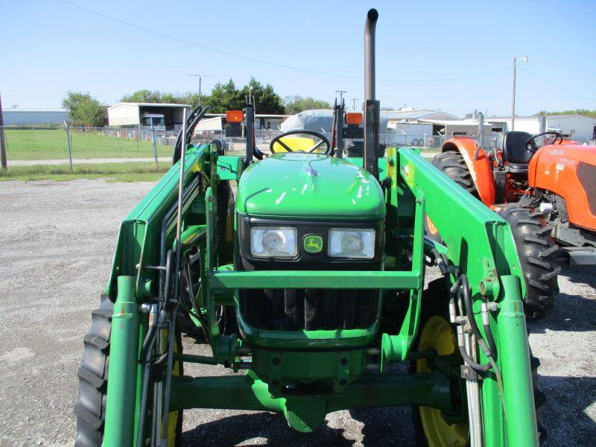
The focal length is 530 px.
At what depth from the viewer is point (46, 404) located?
3.32 m

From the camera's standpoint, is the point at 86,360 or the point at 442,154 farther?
the point at 442,154

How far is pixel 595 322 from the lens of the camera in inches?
190

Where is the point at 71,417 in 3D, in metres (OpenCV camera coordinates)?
(-1.37, 1.17, 3.19)

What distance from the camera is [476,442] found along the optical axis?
2.05m

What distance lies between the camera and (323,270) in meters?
2.27

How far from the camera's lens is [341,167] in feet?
9.41

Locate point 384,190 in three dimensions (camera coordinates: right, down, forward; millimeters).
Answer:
(579, -221, 3516)

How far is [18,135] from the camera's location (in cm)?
5088

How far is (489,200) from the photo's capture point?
627 centimetres

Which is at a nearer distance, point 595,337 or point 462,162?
point 595,337

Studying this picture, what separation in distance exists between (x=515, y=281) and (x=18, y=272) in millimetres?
5793

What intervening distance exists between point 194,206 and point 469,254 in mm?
1811

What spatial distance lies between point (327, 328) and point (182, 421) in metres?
1.27

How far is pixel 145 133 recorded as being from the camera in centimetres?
4341

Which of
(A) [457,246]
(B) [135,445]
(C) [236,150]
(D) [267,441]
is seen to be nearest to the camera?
(B) [135,445]

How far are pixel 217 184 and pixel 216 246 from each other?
2.19ft

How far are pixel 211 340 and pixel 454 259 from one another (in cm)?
117

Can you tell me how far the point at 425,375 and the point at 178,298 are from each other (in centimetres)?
124

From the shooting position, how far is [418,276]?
2.21 metres

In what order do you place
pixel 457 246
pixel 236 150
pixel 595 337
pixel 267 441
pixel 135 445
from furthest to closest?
1. pixel 236 150
2. pixel 595 337
3. pixel 267 441
4. pixel 457 246
5. pixel 135 445

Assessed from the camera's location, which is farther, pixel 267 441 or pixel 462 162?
pixel 462 162

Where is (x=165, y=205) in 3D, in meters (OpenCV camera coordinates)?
(-0.62, -0.08, 2.45)
